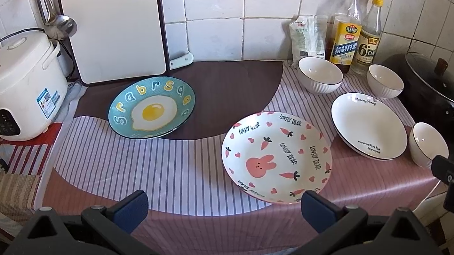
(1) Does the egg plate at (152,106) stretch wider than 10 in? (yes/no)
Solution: No.
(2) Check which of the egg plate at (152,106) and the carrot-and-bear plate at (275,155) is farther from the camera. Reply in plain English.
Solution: The egg plate is the more distant one.
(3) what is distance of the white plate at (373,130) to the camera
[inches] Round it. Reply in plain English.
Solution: It's about 19 in away.
